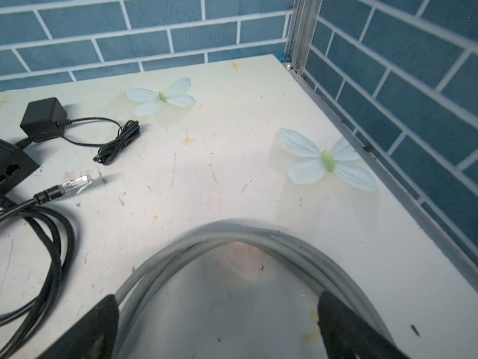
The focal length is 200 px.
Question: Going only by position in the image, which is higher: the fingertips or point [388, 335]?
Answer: the fingertips

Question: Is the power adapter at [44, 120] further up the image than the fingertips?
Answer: yes

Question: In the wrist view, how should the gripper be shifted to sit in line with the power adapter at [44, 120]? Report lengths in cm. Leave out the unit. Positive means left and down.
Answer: (20.2, -4.6)

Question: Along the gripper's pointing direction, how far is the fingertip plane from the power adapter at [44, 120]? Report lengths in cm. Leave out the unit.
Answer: 19.1

